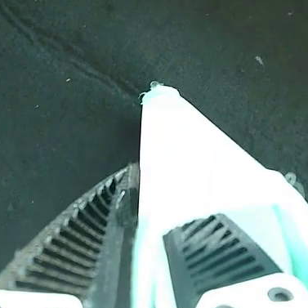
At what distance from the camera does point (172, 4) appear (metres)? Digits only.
0.261
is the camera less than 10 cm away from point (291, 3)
No
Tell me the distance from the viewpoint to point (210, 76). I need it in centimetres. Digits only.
25.4
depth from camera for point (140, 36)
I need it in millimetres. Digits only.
259
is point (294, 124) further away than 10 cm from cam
Yes
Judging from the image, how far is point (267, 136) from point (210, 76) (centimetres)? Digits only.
5.7
